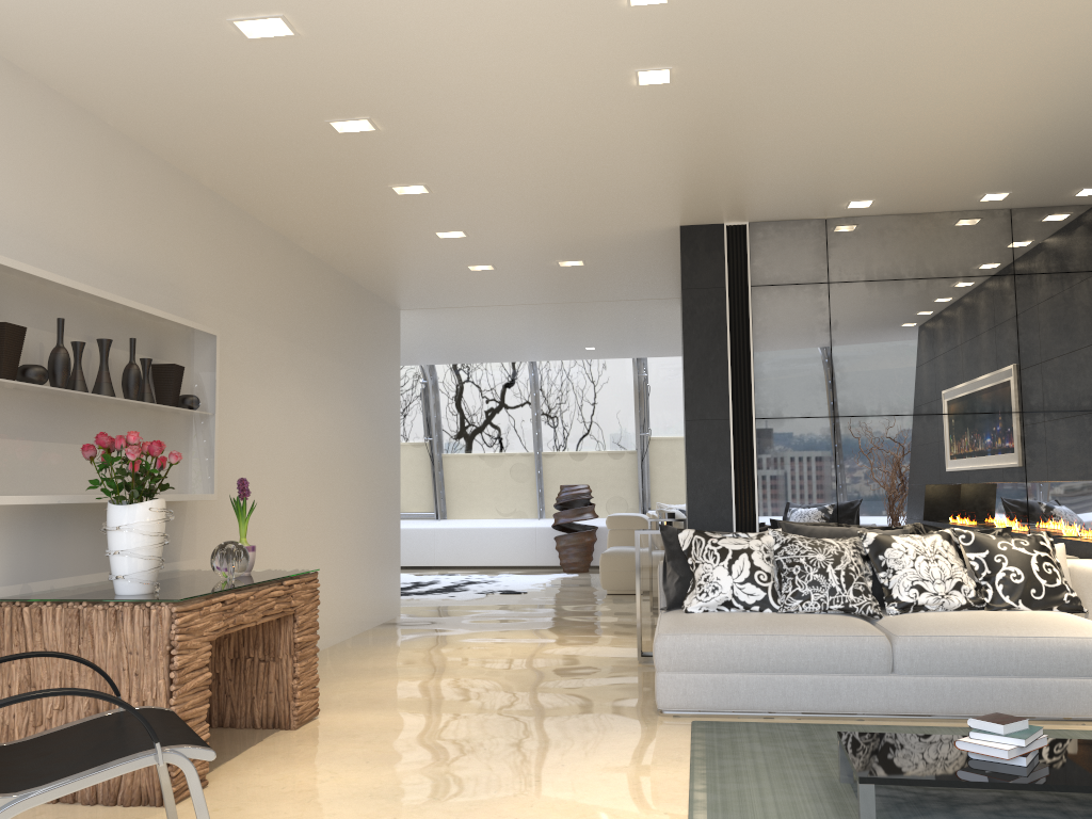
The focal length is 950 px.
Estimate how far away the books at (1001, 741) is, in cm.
330.5
